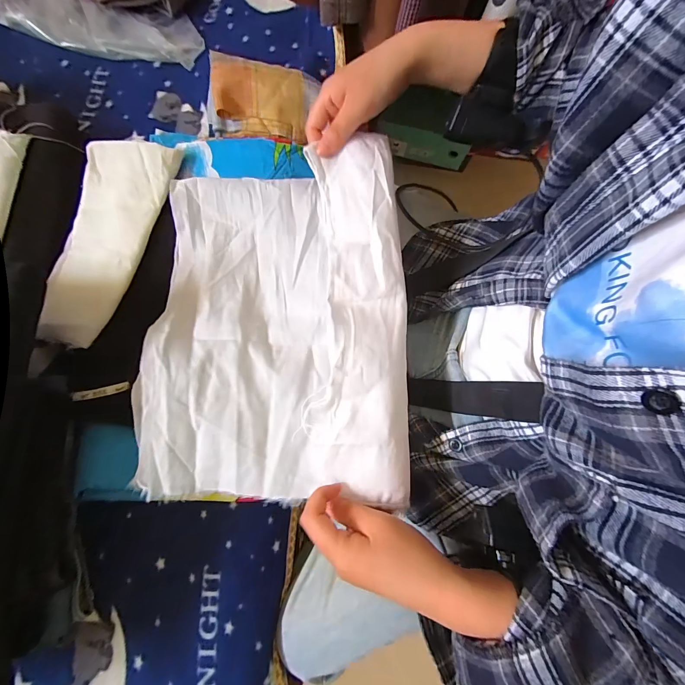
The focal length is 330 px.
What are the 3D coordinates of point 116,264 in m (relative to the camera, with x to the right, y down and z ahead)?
(-0.277, -0.096, 0.406)

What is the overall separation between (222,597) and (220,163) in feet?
1.796

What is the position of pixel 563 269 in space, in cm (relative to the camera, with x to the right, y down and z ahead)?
(14.6, -4.8, 21.8)

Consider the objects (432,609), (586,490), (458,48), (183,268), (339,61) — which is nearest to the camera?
(586,490)

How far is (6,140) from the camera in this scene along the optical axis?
406 mm

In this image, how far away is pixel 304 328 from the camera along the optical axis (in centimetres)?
36.4

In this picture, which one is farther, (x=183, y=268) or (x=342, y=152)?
(x=183, y=268)

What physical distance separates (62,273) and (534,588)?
585 millimetres

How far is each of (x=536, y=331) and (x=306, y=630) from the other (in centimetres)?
40.0

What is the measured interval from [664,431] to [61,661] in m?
0.581

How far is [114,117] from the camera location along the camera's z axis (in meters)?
0.503

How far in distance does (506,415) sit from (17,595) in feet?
1.610

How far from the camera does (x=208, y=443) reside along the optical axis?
0.330 metres

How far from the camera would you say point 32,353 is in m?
0.407

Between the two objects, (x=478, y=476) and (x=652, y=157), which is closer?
(x=652, y=157)

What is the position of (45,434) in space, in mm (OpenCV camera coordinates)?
(-304, 95, 339)

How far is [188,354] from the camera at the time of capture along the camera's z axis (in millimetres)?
343

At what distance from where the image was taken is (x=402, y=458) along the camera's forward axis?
289mm

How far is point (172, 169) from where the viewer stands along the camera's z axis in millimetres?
439

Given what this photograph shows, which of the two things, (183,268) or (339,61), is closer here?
(183,268)

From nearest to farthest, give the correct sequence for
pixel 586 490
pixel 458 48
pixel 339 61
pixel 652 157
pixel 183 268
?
pixel 652 157
pixel 586 490
pixel 458 48
pixel 183 268
pixel 339 61

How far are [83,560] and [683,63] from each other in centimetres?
64.6

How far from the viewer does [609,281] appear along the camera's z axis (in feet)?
0.653
